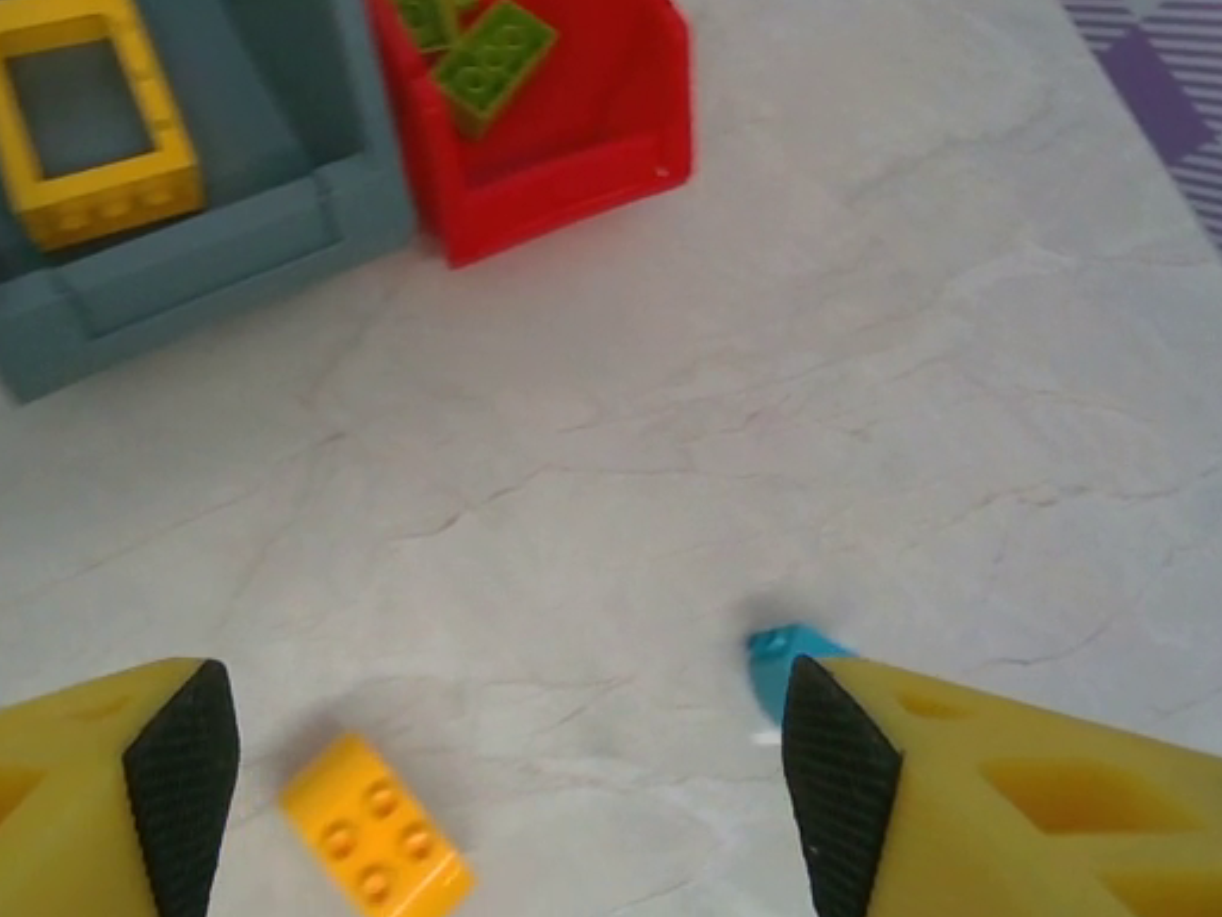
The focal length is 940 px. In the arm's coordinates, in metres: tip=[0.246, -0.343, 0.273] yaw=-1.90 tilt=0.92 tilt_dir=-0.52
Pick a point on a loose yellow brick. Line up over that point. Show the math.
Loose yellow brick: pixel (377, 856)
Going straight down, the gripper lands at: (339, 769)
Gap right in the picture ≈ 0.012 m
Gap up in the picture ≈ -0.023 m
Picture right, in the arm's axes = (cos(yaw), sin(yaw)) = (cos(-1.90), sin(-1.90)) = (-0.323, -0.946)
Picture up, in the arm's axes = (-sin(yaw), cos(yaw)) = (0.946, -0.323)
Move = gap right · picture right + gap up · picture up = 0.012 · (-0.323, -0.946) + (-0.023) · (0.946, -0.323) = (-0.026, -0.004) m
Target = tip + move = (0.246, -0.343) + (-0.026, -0.004) = (0.220, -0.347) m
Distance to move = √((-0.026)² + (-0.004)²) = 0.026 m
Lined up before the move (within 0.02 m)? 0.026 ≥ 0.02, so no
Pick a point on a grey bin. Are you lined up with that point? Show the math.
Grey bin: pixel (186, 291)
Going straight down, the gripper lands at: (339, 769)
Gap right in the picture ≈ -0.064 m
Gap up in the picture ≈ 0.149 m
Picture right, in the arm's axes = (cos(yaw), sin(yaw)) = (cos(-1.90), sin(-1.90)) = (-0.323, -0.946)
Picture up, in the arm's axes = (-sin(yaw), cos(yaw)) = (0.946, -0.323)
Move = gap right · picture right + gap up · picture up = -0.064 · (-0.323, -0.946) + 0.149 · (0.946, -0.323) = (0.162, 0.012) m
Target = tip + move = (0.246, -0.343) + (0.162, 0.012) = (0.408, -0.331) m
Distance to move = √(0.162² + 0.012²) = 0.162 m
Lined up (within 0.02 m)? 0.162 ≥ 0.02, so no
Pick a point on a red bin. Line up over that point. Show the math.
Red bin: pixel (553, 198)
Going straight down, the gripper lands at: (339, 769)
Gap right in the picture ≈ 0.071 m
Gap up in the picture ≈ 0.211 m
Picture right, in the arm's axes = (cos(yaw), sin(yaw)) = (cos(-1.90), sin(-1.90)) = (-0.323, -0.946)
Picture up, in the arm's axes = (-sin(yaw), cos(yaw)) = (0.946, -0.323)
Move = gap right · picture right + gap up · picture up = 0.071 · (-0.323, -0.946) + 0.211 · (0.946, -0.323) = (0.177, -0.135) m
Target = tip + move = (0.246, -0.343) + (0.177, -0.135) = (0.423, -0.478) m
Distance to move = √(0.177² + (-0.135)²) = 0.223 m
Lined up before the move (within 0.02 m)? 0.223 ≥ 0.02, so no
